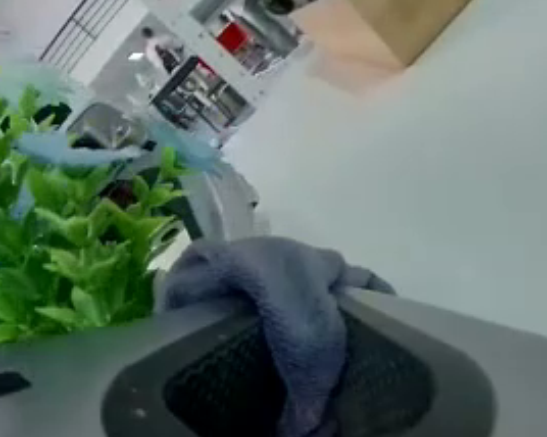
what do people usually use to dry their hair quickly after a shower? a hair dryer
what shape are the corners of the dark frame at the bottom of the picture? rounded
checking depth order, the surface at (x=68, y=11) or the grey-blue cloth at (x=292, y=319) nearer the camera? The grey-blue cloth at (x=292, y=319)
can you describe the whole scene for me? it's a tilted close-up from a gripper, with a soft cloth draped at the bottom and leafy greenery on the left. a pale surface fills the right side, with part of a cardboard-coloured box at the top. the background is a blurry indoor space with shelves or racks and what looks like a person.
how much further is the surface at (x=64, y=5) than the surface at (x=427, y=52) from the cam Approx. 187.0 inches
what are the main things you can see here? green plant, cloth, brown box, white surface, gripper
